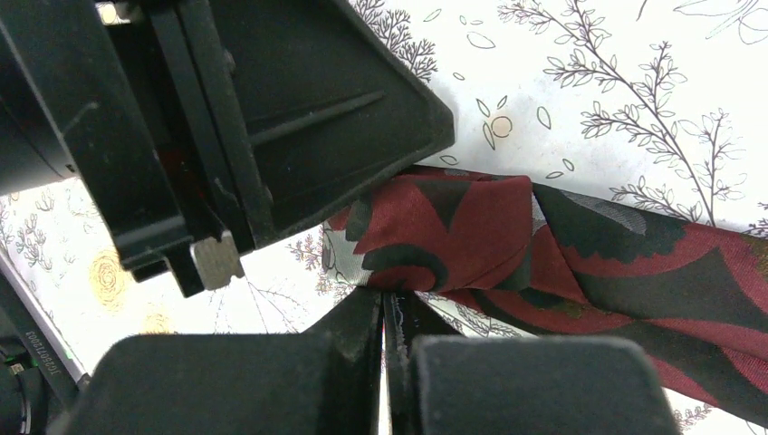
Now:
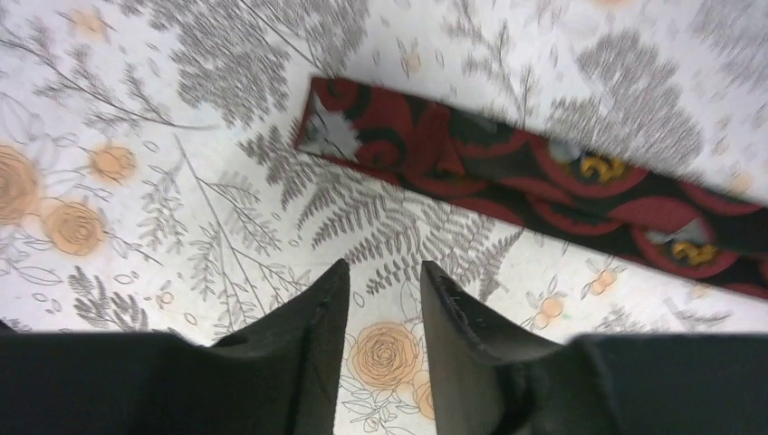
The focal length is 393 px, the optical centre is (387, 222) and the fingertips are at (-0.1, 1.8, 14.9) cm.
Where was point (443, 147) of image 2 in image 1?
[543, 258]
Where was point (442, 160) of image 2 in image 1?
[542, 280]
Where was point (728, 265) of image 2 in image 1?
out of view
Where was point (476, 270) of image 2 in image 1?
out of view
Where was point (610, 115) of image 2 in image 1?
out of view
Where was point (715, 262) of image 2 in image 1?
out of view
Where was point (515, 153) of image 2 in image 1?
[689, 271]
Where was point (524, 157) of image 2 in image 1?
[708, 278]
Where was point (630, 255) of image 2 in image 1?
out of view
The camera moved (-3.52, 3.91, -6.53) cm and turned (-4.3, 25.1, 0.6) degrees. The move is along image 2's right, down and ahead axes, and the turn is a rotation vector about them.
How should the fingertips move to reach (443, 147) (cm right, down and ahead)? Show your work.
Match in image 1: (543, 258)
Lens distortion: small
Without the rotation = (543, 258) rotated by (4.3, -25.1, -0.6) degrees = (363, 226)
Parallax in x = 363 - 443 = -80 px
Pixels from centre = 363 - 387 = -24 px
Depth = (focal length * move right - pixels from centre * move ahead) / parallax = (393 * (-3.52) - (-24) * (-6.53)) / (-80) = (-1383.36 - 156.72) / (-80) = -1540.08 / (-80) = 19.3 cm
Right of the camera = (x - centre x) * depth / focal length = (443 - 387) * 19.3 / 393 = 2.8 cm
Down from the camera = (y - centre y) * depth / focal length = (147 - 222) * 19.3 / 393 = -3.7 cm
From the fingertips = (right, down, depth) - fingertips = (2.8, -3.7, 19.3) - (-0.1, 1.8, 14.9) = (2.9, -5.5, 4.4) cm
Between the fingers? no
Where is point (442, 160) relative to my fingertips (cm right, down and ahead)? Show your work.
Match in image 1: (542, 280)
Lens distortion: small
Without the rotation = (542, 280) rotated by (4.3, -25.1, -0.6) degrees = (362, 246)
Parallax in y = 246 - 160 = 86 px
Pixels from centre = 246 - 222 = 24 px
Depth = (focal length * move down - pixels from centre * move ahead) / parallax = (393 * 3.91 - 24 * (-6.53)) / 86 = (1536.63 - (-156.72)) / 86 = 1693.35 / 86 = 19.7 cm
Right of the camera = (x - centre x) * depth / focal length = (442 - 387) * 19.7 / 393 = 2.8 cm
Down from the camera = (y - centre y) * depth / focal length = (160 - 222) * 19.7 / 393 = -3.1 cm
From the fingertips = (right, down, depth) - fingertips = (2.8, -3.1, 19.7) - (-0.1, 1.8, 14.9) = (2.9, -4.9, 4.8) cm
Between the fingers? no
